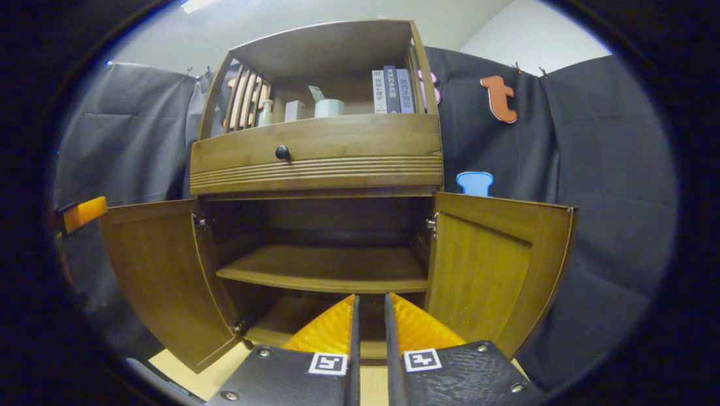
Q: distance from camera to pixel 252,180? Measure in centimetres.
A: approx. 33.6 centimetres
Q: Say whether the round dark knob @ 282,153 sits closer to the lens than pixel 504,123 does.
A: yes
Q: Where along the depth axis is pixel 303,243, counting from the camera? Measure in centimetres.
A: approx. 65.0 centimetres
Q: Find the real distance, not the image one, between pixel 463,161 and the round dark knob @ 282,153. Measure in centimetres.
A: approx. 67.0 centimetres
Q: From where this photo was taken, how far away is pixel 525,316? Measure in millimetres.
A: approx. 109 millimetres
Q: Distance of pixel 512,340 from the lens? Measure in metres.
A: approx. 0.111 metres
